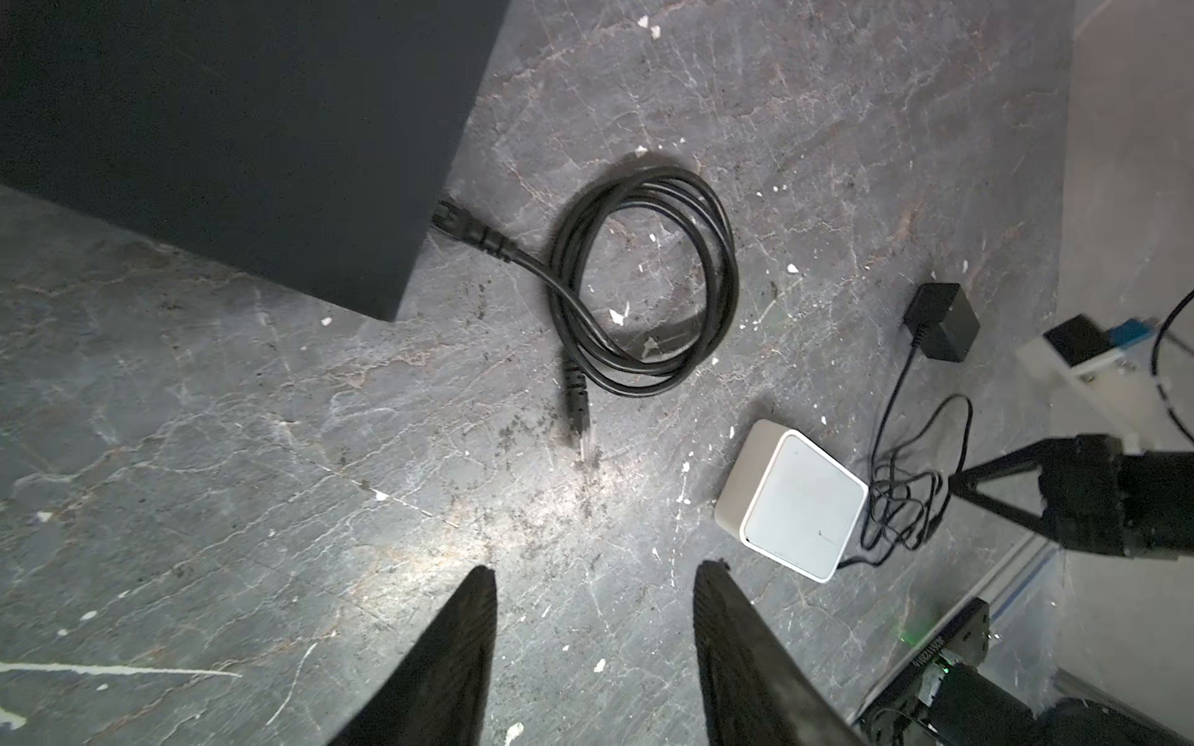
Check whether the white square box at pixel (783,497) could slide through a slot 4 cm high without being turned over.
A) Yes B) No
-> A) Yes
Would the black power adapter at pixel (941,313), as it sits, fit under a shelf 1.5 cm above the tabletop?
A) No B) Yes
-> A) No
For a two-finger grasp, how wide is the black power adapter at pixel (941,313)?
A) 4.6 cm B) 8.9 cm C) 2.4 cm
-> A) 4.6 cm
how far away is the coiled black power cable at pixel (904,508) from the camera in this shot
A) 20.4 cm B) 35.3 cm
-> B) 35.3 cm
